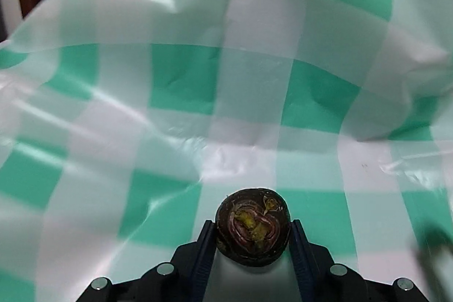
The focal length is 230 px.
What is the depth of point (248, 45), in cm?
14.3
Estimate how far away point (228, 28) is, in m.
0.134
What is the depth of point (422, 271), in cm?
11.9
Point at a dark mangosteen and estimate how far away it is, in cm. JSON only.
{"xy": [252, 226], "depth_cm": 10.5}
